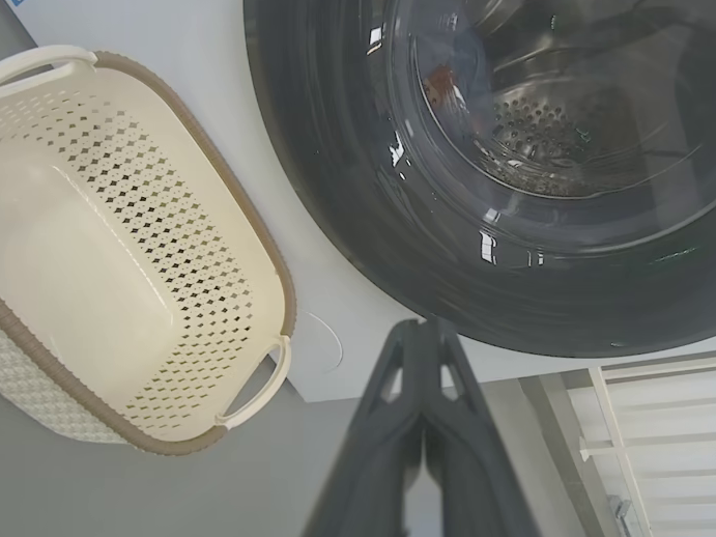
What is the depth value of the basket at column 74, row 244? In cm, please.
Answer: Close to 49.6 cm.
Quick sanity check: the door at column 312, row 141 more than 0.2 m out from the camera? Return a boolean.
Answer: true
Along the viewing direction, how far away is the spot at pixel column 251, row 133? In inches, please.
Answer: Approximately 17.7 in.
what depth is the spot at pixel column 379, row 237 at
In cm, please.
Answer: It's roughly 42.6 cm from the lens.
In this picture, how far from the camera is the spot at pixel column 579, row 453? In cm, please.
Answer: About 167.5 cm.
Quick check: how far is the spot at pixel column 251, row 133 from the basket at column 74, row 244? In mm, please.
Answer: Roughly 193 mm.
